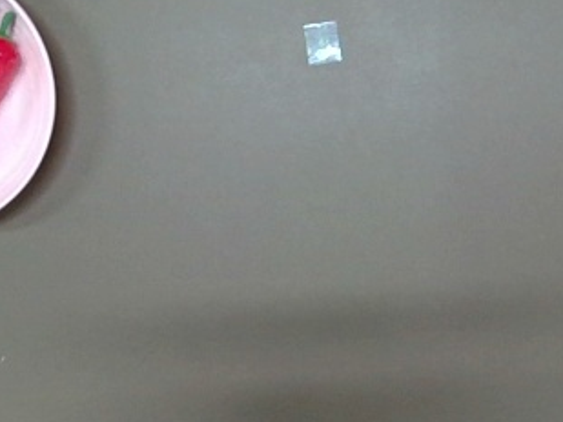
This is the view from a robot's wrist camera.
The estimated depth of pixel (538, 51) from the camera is 51.2 centimeters.
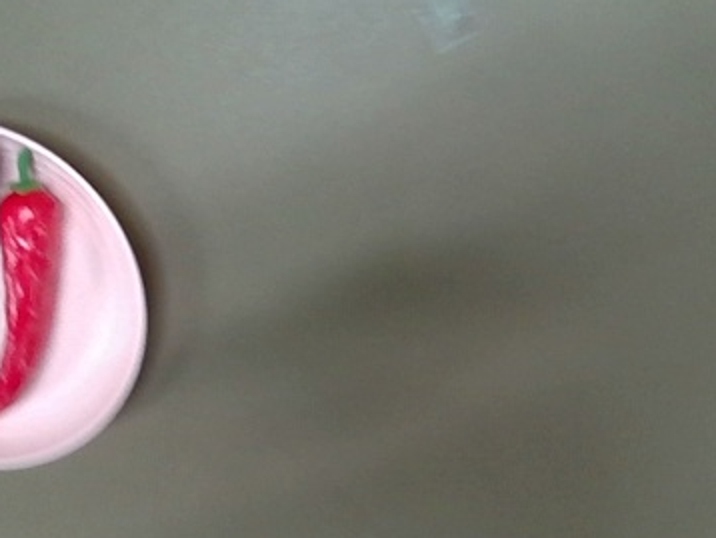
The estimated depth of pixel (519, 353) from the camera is 43.9 centimeters.
